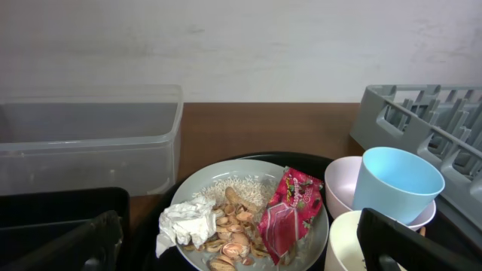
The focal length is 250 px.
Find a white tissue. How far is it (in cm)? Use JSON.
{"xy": [188, 218], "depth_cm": 25.0}
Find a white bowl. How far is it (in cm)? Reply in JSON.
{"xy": [343, 168], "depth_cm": 33.2}
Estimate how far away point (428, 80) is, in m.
0.644
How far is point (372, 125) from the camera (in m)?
0.433
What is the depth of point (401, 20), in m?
0.562
